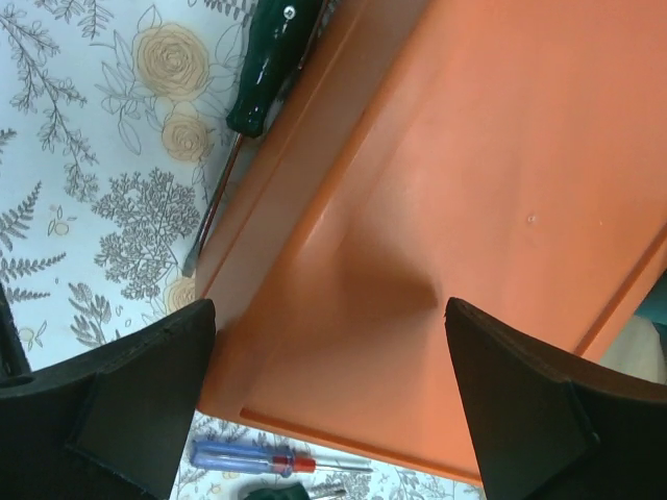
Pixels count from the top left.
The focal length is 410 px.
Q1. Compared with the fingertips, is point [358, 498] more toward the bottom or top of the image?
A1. bottom

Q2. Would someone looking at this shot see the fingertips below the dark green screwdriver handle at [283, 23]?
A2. yes

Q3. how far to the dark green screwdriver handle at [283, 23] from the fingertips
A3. 0.16 metres

